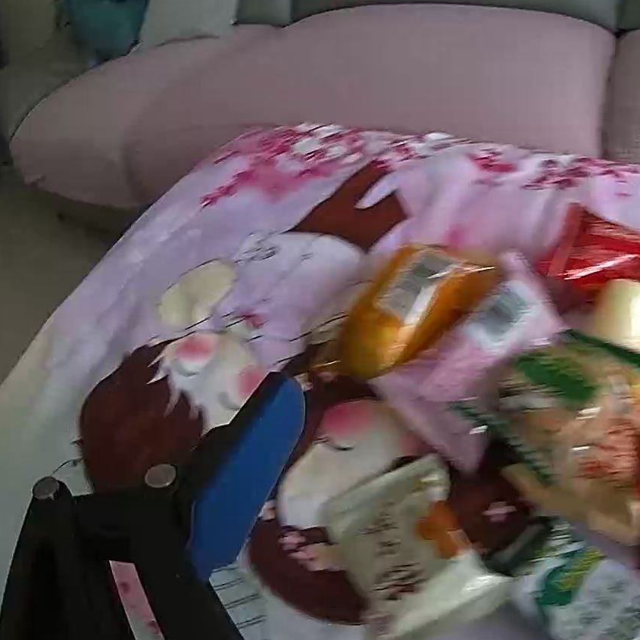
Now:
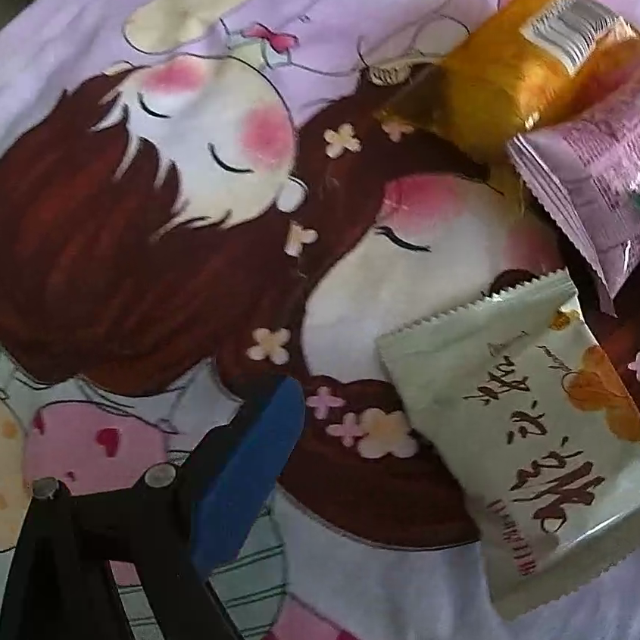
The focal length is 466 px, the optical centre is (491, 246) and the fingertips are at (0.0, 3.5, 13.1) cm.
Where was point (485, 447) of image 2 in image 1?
[366, 561]
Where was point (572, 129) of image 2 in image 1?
[409, 366]
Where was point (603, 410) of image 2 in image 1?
[436, 539]
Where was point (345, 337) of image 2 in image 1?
[303, 503]
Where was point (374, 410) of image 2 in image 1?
[319, 544]
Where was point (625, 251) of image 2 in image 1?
[466, 436]
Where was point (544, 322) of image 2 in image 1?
[411, 488]
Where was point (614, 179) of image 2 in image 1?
[439, 394]
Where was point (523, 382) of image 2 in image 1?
[393, 524]
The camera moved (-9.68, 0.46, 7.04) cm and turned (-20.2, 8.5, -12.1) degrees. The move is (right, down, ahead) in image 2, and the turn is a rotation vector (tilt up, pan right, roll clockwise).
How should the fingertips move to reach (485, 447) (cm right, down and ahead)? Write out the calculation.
Same point in image 1: (366, 561)
Lens distortion: too large to triangulate
Estimated depth ≈ 11.1 cm
Right of the camera ≈ -0.2 cm
Down from the camera ≈ 5.1 cm
Offset = (right, down, depth) - fingertips = (-0.2, 5.1, 11.1) - (0.0, 3.5, 13.1) = (-0.2, 1.6, -2.0) cm
Between the fingers? maybe
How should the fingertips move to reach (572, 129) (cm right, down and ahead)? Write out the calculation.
Same point in image 1: (409, 366)
Lens distortion: small
Corrected for the turn = (409, 366) rotated by (20.2, -8.5, 12.1) degrees = (331, 174)
Parallax in x = 331 - 572 = -241 px
Pixels from centre = 331 - 491 = -160 px
Depth = (focal length × move right - pixels from centre × move ahead) / parallax = (466 × (-9.68) - (-160) × 7.04) / (-241) = (-4510.88 - (-1126.4)) / (-241) = -3384.48 / (-241) = 14.0 cm
Right of the camera ≈ 2.5 cm
Down from the camera ≈ -3.7 cm
Offset = (right, down, depth) - fingertips = (2.5, -3.7, 14.0) - (0.0, 3.5, 13.1) = (2.5, -7.2, 0.9) cm
Between the fingers? no
